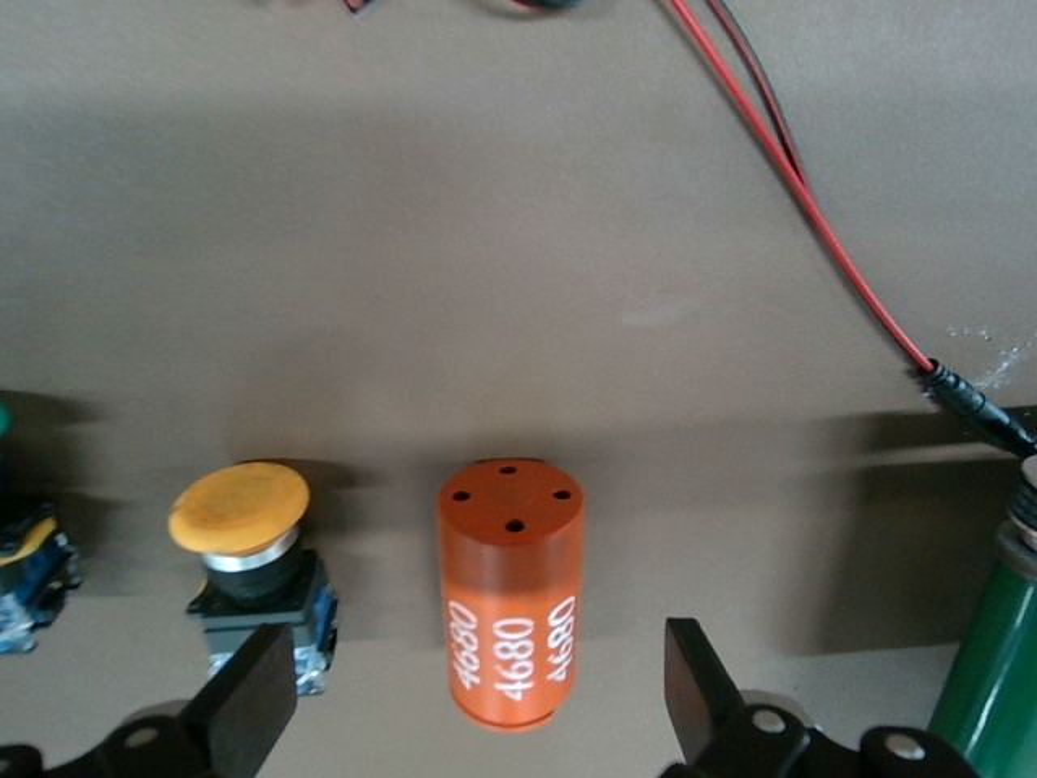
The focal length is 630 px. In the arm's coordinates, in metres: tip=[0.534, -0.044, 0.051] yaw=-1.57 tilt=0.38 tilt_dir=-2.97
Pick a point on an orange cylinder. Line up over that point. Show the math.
Orange cylinder: pixel (511, 597)
Going straight down, the gripper lands at: (483, 597)
Offset right in the picture ≈ 0.008 m
Offset up in the picture ≈ 0.001 m
Picture right, in the arm's axes = (cos(yaw), sin(yaw)) = (cos(-1.57), sin(-1.57)) = (0.001, -1.000)
Picture up, in the arm's axes = (-sin(yaw), cos(yaw)) = (1.000, 0.001)
Move = offset right × picture right + offset up × picture up = 0.008 × (0.001, -1.000) + 0.001 × (1.000, 0.001) = (0.001, -0.008) m
Target = tip + move = (0.534, -0.044) + (0.001, -0.008) = (0.535, -0.052) m
Length of the move = √(0.001² + (-0.008)²) = 0.008 m
Already lined up (within 0.02 m)? 0.008 < 0.02, so yes
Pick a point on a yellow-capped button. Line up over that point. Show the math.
Yellow-capped button: pixel (245, 535)
Going straight down, the gripper lands at: (483, 597)
Offset right in the picture ≈ -0.066 m
Offset up in the picture ≈ 0.015 m
Picture right, in the arm's axes = (cos(yaw), sin(yaw)) = (cos(-1.57), sin(-1.57)) = (0.001, -1.000)
Picture up, in the arm's axes = (-sin(yaw), cos(yaw)) = (1.000, 0.001)
Move = offset right × picture right + offset up × picture up = -0.066 × (0.001, -1.000) + 0.015 × (1.000, 0.001) = (0.015, 0.066) m
Target = tip + move = (0.534, -0.044) + (0.015, 0.066) = (0.549, 0.022) m
Length of the move = √(0.015² + 0.066²) = 0.068 m
Already lined up (within 0.02 m)? 0.068 ≥ 0.02, so no
